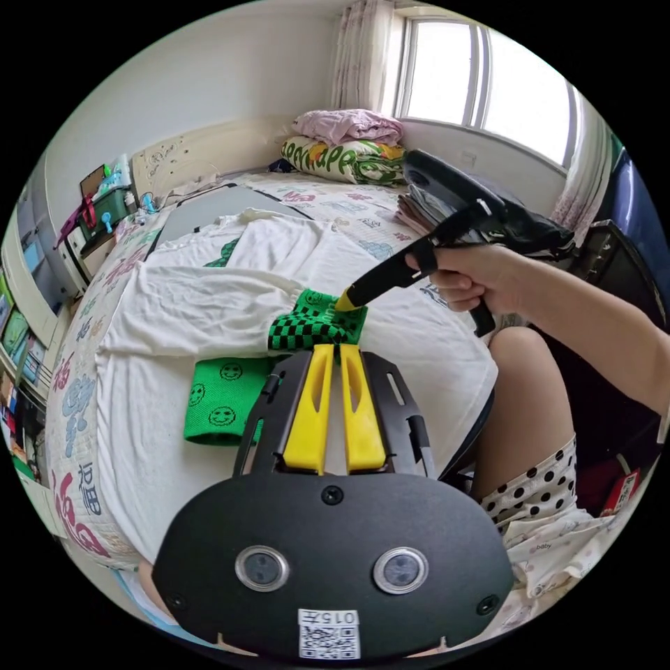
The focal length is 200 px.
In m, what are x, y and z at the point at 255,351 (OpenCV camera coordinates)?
(-0.107, 0.013, 0.247)

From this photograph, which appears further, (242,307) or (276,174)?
(276,174)

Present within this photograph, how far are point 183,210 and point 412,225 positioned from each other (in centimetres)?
136.2

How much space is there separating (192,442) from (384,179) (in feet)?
6.525

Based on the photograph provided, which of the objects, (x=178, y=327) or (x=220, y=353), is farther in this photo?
(x=178, y=327)

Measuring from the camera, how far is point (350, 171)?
3.853 ft

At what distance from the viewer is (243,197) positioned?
87.5cm

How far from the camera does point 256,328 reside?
0.912ft

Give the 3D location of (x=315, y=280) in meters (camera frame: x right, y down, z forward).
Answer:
(-0.044, -0.123, 0.389)

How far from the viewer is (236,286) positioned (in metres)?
0.353

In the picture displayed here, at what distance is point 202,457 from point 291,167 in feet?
8.292

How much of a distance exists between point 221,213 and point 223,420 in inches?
37.80

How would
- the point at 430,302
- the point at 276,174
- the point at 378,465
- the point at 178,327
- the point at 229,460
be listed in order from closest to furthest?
1. the point at 378,465
2. the point at 229,460
3. the point at 178,327
4. the point at 430,302
5. the point at 276,174

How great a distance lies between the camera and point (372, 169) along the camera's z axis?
1.217 metres

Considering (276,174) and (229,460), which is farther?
(276,174)

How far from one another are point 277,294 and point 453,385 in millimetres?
327

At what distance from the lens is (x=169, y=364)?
0.864 ft

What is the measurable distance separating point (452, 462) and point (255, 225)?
0.753 metres

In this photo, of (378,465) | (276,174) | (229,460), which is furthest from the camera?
(276,174)

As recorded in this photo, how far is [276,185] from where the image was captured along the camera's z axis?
3.672 feet

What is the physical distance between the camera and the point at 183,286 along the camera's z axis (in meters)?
0.380

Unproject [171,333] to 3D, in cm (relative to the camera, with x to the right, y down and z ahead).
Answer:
(-31.3, -1.4, 29.4)

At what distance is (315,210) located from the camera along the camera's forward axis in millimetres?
718
